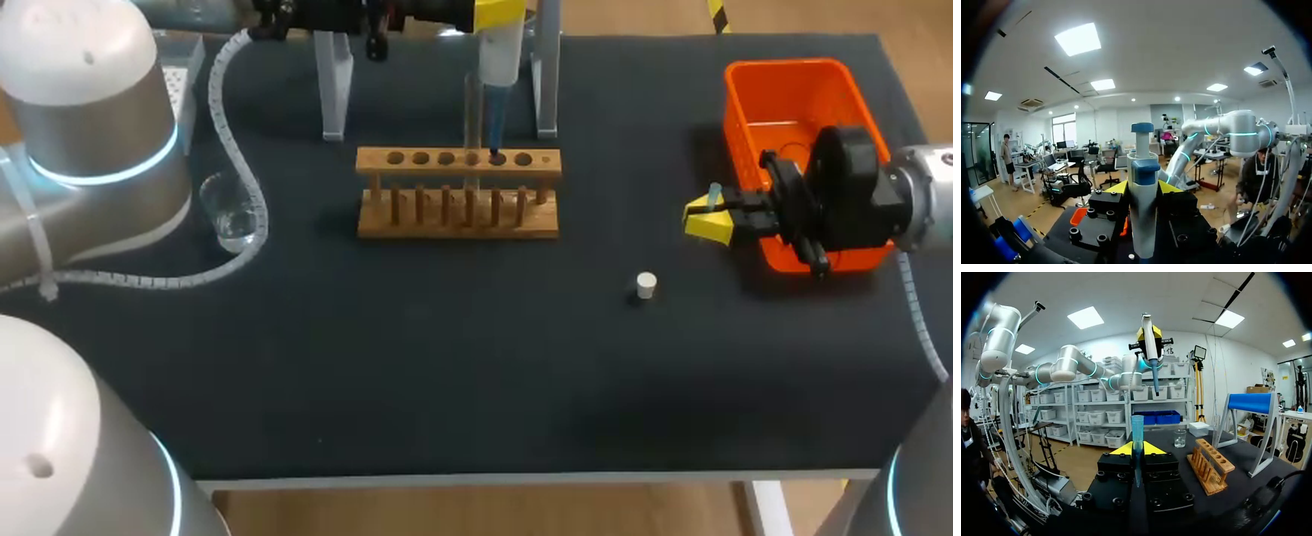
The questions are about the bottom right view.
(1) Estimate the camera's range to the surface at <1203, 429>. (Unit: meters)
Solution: Roughly 0.643 meters.
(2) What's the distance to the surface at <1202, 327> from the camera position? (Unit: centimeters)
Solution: The camera is 209.9 centimeters from the surface at <1202, 327>.
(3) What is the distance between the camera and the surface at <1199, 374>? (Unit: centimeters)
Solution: 203.3 centimeters.
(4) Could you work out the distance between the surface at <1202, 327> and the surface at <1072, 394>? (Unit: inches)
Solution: 132.2 inches
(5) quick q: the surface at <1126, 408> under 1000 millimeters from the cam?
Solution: no
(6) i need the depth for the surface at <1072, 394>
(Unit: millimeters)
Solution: 2154 millimeters, roughly.
